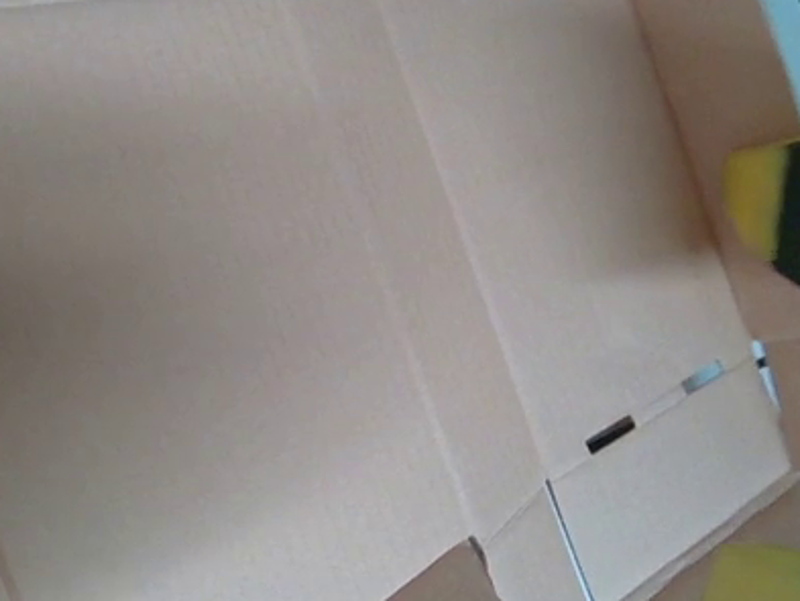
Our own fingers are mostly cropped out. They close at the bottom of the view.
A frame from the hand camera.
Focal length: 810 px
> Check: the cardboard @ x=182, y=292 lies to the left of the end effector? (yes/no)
Yes
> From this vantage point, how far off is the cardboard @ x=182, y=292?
About 167mm
